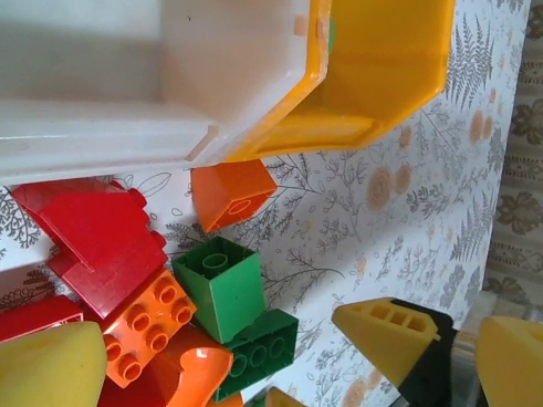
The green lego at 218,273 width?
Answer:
37 millimeters.
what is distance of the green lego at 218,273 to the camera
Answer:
217 millimeters.
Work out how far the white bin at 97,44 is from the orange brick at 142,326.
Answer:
121 millimeters.
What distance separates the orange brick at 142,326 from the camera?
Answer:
190 millimeters.
